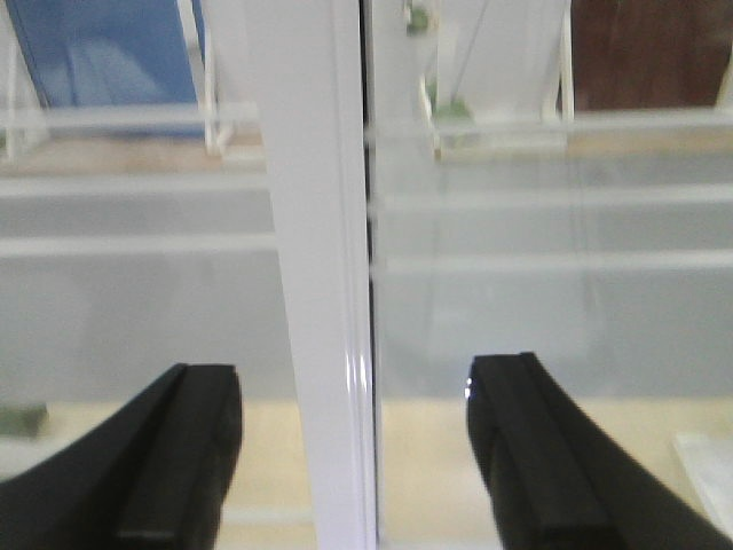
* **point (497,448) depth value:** 0.09 m.
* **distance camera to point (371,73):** 0.40 m.
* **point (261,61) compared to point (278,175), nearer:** Point (261,61).
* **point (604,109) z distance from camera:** 0.42 m.
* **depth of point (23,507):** 0.07 m.
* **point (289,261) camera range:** 0.49 m.
